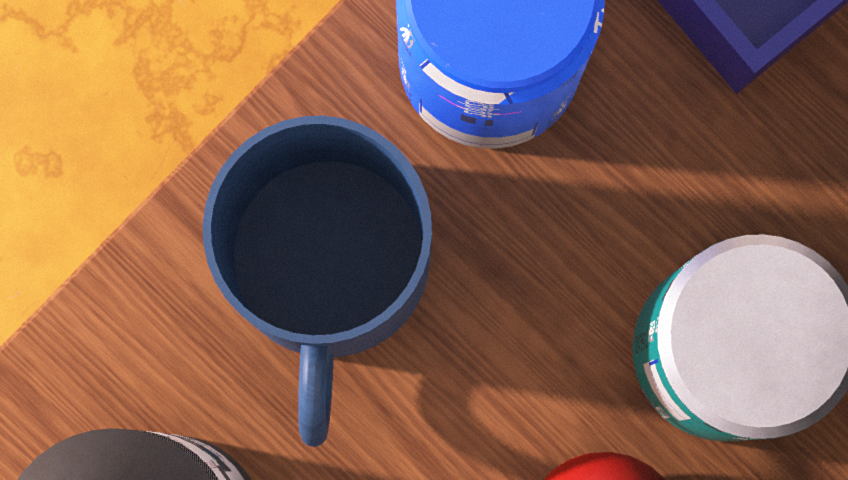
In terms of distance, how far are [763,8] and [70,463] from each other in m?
0.374

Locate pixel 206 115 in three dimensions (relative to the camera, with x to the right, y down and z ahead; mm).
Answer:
(-160, -91, 1743)

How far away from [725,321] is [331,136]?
0.163 meters

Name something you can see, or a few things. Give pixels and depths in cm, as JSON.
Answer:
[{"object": "mug", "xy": [319, 245], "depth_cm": 96.5}]

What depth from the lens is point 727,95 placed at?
3.201 ft

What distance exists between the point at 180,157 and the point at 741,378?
93.9cm

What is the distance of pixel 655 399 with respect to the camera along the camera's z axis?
3.061 ft

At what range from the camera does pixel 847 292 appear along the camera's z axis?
86.0cm

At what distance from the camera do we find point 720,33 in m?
0.925

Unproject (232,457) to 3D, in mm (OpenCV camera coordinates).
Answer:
(-77, 88, 960)

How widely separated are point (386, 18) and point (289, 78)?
47mm

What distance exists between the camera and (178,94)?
174.5cm

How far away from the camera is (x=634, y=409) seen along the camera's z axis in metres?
0.963

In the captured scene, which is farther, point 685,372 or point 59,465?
point 685,372

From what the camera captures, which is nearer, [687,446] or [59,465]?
[59,465]

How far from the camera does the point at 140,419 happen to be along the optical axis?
0.963 meters

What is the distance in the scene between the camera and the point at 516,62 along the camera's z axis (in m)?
0.830

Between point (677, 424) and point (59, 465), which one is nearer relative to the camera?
point (59, 465)
